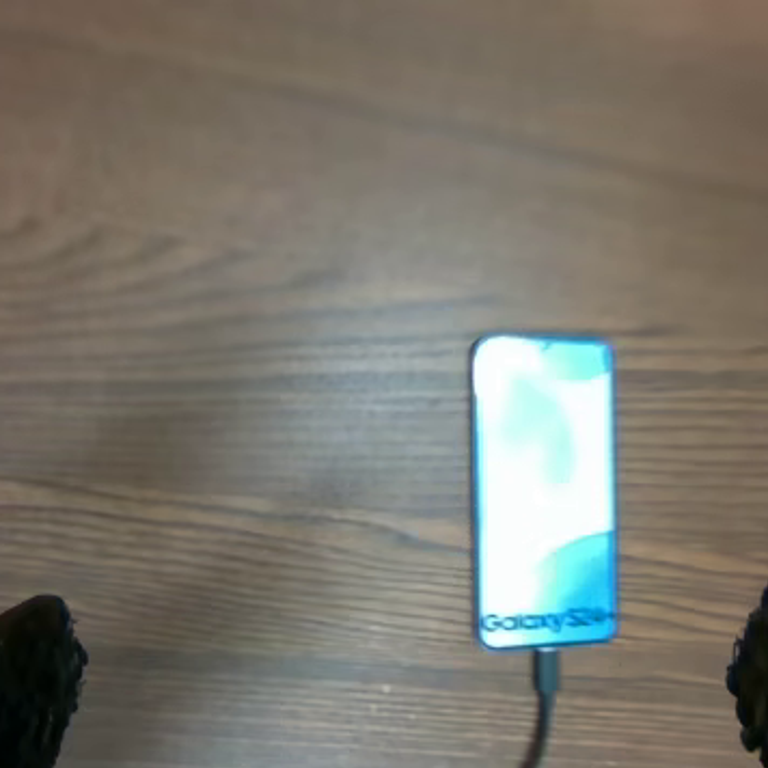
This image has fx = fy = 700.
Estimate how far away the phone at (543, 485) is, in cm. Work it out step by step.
Physical span ≈ 15.7 cm
Endpoints: (542, 336), (546, 645)
Span in pixels = sqrt((546 - 542)^2 + (645 - 336)^2) = 309 px
Depth = focal length * physical span / span in pixels = 700 * 15.7 / 309 = 35.6 cm
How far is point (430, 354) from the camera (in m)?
0.360
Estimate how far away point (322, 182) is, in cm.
35.5
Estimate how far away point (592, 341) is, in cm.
37.4
